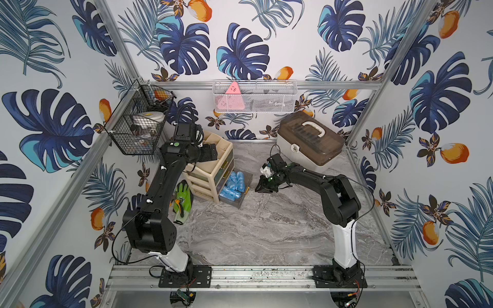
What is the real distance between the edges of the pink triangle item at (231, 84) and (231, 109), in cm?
11.9
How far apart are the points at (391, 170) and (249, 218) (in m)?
0.705
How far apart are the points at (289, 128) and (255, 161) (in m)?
0.272
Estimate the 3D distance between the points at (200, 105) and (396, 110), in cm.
95.2
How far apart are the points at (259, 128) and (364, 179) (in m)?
0.693
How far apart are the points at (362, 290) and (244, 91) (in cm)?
100.5
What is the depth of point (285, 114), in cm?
113.4
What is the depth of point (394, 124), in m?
0.885
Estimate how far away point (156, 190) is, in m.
0.476
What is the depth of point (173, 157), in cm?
54.3
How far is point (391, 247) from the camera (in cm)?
86.9
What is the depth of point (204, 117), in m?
1.161
